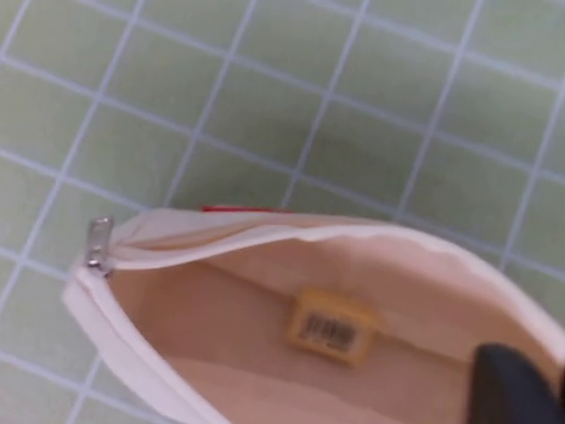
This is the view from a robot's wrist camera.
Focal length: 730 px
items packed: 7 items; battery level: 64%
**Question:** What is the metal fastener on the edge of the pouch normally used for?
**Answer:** It is used to open and close the pouch.

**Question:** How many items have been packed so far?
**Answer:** 7 items

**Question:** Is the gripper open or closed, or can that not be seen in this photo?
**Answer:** It can't be seen clearly.

**Question:** In this picture, how far from the camera is the eraser @ column 329, row 326?
**Answer:** around 0.308 m

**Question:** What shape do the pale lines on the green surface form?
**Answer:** They form a grid of squares.

